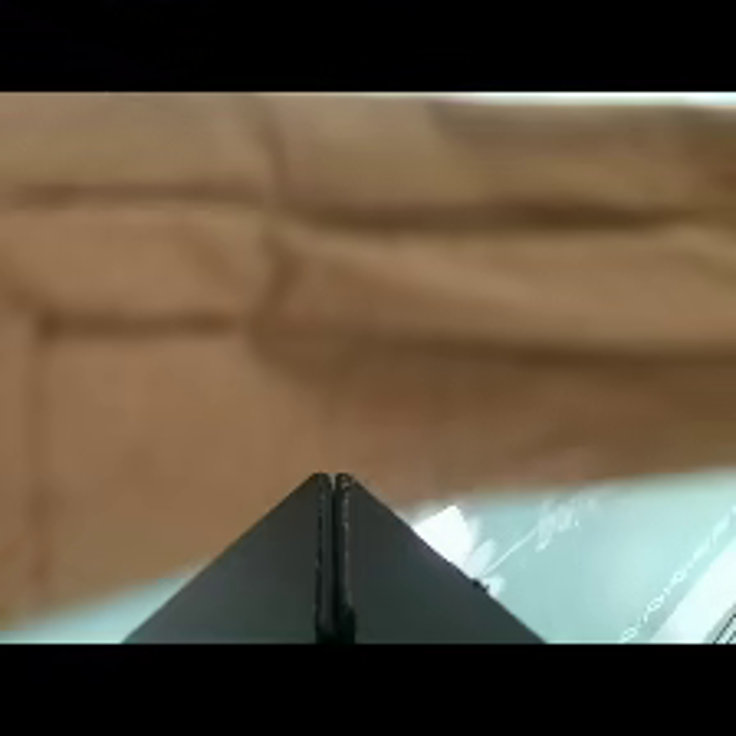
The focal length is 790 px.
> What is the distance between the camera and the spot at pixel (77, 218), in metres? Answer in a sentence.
Along the camera's viewing axis, the spot at pixel (77, 218) is 0.266 m out.
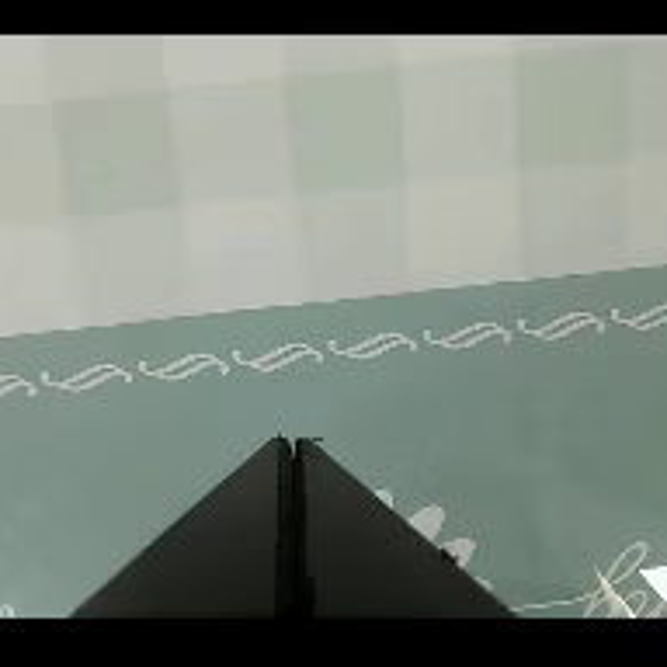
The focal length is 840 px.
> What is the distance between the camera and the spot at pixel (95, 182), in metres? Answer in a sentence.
Along the camera's viewing axis, the spot at pixel (95, 182) is 0.291 m out.
